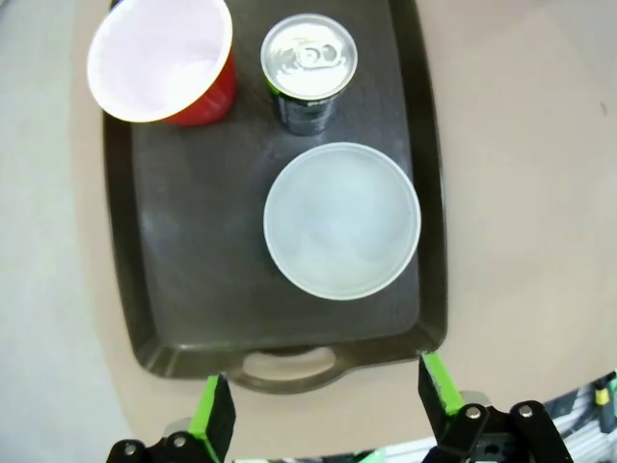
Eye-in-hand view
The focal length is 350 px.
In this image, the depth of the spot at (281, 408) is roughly 32.0 cm.
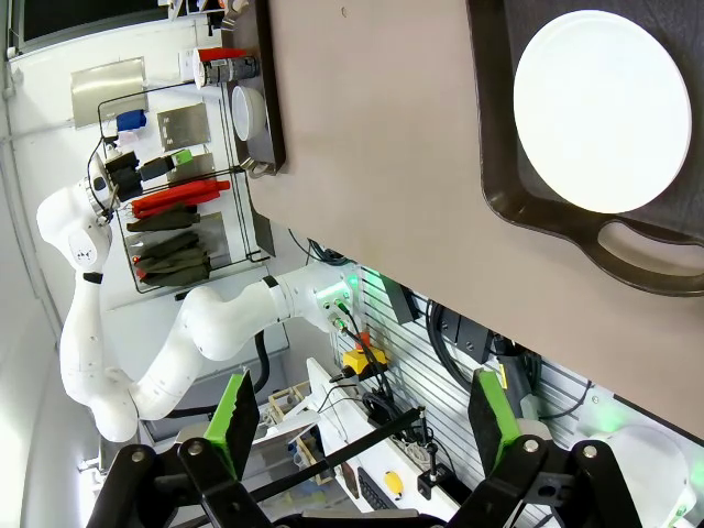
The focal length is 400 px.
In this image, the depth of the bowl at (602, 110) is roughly 17.4 cm.
